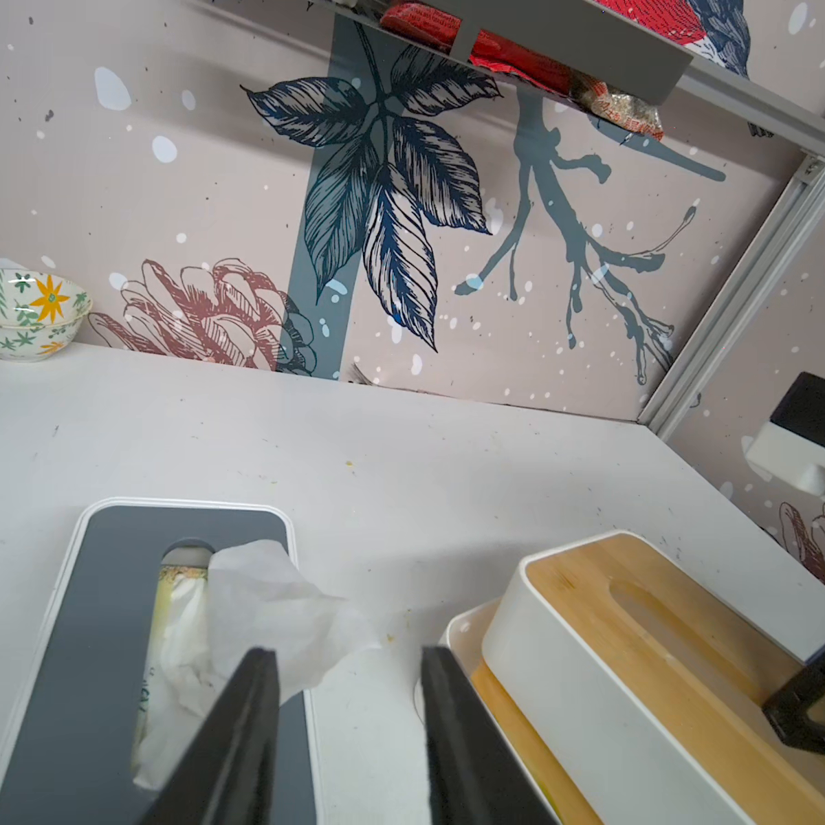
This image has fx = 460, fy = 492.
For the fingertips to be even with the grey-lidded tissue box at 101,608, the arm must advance 0.096 m.
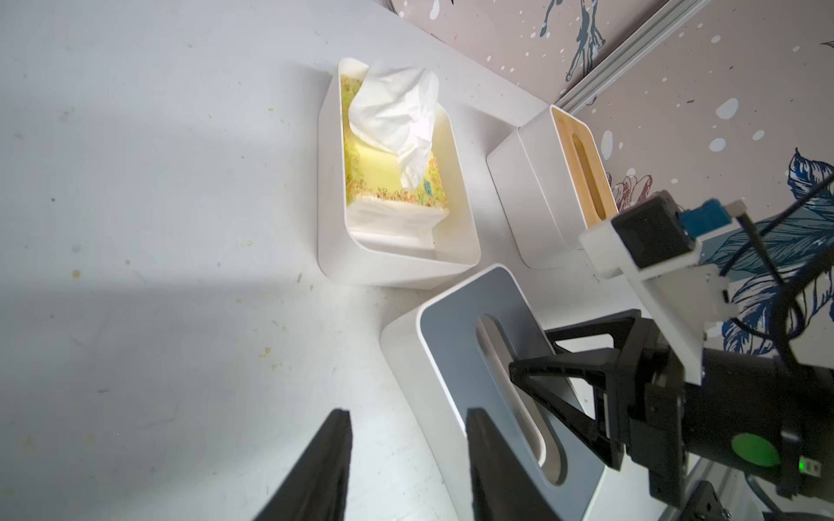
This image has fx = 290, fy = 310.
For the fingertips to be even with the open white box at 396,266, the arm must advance 0.126 m.
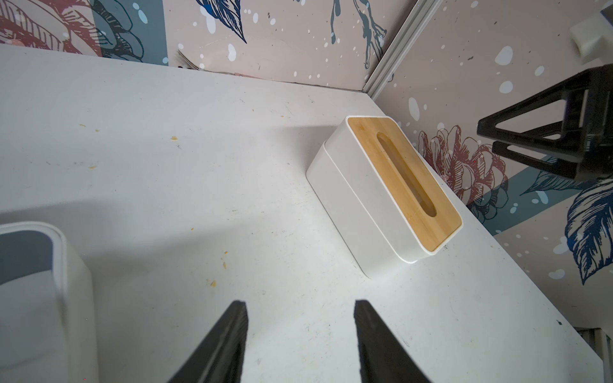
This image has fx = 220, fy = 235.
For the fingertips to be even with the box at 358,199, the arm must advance 0.165 m.
